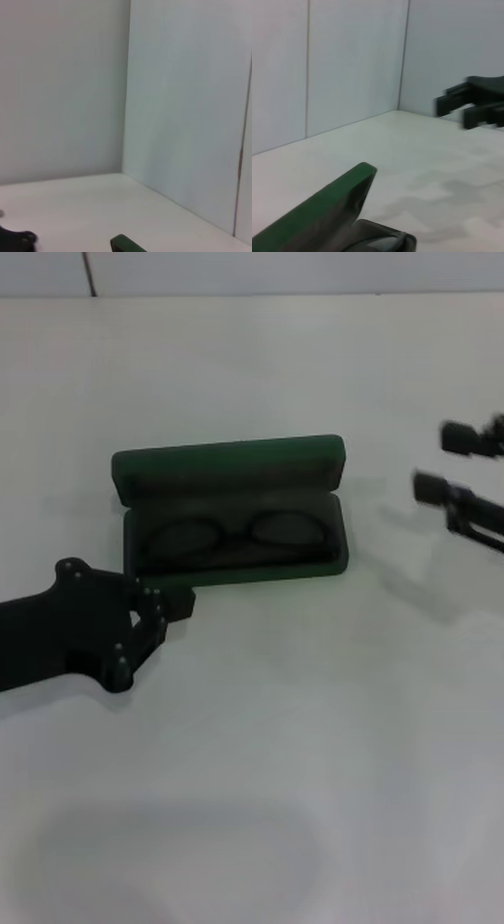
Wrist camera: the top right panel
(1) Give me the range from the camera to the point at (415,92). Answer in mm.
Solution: 892 millimetres.
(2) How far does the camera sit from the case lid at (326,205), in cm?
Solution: Looks like 23 centimetres.
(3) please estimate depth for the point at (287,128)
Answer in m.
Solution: Close to 0.54 metres.
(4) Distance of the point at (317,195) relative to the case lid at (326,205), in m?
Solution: It comes to 0.01 metres.
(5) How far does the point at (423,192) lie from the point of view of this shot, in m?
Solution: I'd estimate 0.43 metres.
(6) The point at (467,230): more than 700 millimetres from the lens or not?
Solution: no
